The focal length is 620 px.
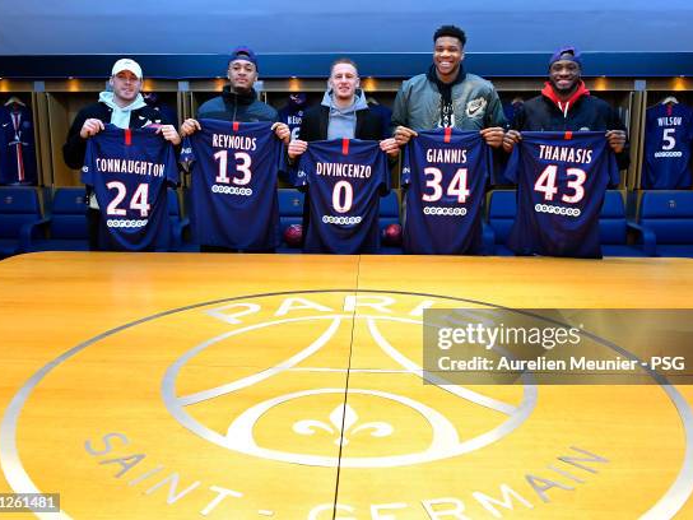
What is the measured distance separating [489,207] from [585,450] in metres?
4.43

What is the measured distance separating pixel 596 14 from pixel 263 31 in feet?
9.91

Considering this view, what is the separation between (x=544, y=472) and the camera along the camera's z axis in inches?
40.1

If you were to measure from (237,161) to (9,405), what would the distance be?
2.32 metres

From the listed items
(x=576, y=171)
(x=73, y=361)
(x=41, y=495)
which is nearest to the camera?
(x=41, y=495)

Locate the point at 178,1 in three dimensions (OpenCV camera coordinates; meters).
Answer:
(-1.53, -2.35, 5.69)

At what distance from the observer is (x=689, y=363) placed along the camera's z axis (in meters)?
1.51

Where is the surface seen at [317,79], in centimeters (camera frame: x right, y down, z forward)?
(-26, -164, 567)

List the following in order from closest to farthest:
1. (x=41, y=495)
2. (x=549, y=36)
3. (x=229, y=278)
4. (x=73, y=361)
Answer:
(x=41, y=495)
(x=73, y=361)
(x=229, y=278)
(x=549, y=36)

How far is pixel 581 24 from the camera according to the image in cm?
558

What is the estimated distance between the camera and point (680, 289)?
2.27 meters

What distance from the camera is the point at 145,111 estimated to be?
360 centimetres

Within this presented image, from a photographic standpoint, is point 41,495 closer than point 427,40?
Yes

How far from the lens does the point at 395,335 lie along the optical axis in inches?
68.2

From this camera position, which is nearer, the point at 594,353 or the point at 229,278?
the point at 594,353

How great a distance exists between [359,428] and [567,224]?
2495mm

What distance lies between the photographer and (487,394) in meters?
1.33

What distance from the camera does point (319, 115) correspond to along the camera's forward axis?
359 centimetres

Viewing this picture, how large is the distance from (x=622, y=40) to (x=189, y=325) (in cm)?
533

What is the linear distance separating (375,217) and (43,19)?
420 cm

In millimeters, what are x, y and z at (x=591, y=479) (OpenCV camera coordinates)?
(394, 353, 998)

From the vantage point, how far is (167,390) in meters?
1.36

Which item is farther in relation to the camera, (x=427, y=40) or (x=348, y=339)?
(x=427, y=40)
